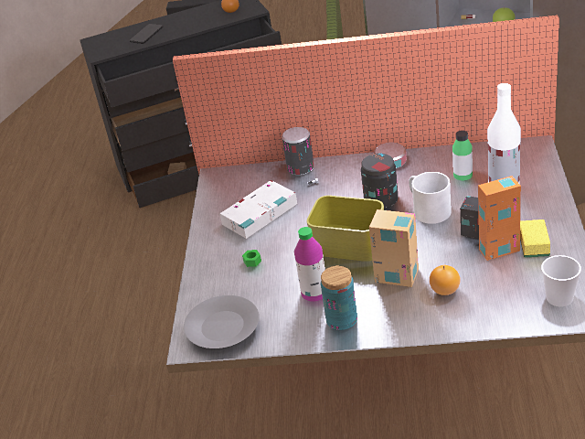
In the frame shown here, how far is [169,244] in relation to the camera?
3639 mm

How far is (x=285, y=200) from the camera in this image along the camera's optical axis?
244.9cm

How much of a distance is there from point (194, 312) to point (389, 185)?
579 millimetres

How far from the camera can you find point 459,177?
247.2cm

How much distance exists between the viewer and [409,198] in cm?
244.1

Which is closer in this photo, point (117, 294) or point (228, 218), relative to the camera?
point (228, 218)

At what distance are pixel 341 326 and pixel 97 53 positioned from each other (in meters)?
1.97

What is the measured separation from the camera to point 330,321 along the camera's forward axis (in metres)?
2.09

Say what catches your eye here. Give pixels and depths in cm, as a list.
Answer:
- mug (430, 197): 230.2 cm
- can (298, 151): 253.6 cm

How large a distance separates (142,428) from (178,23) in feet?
5.32

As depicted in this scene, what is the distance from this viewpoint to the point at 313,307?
85.40 inches

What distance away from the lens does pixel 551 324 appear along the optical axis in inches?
80.04

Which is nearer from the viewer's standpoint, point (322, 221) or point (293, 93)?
point (322, 221)

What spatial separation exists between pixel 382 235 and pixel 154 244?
169.8 cm

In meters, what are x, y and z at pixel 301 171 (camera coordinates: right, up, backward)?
(0.023, 0.127, -2.575)

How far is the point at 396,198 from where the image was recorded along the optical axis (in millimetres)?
2421

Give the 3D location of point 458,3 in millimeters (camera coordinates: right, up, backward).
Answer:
(604, 787, -3529)
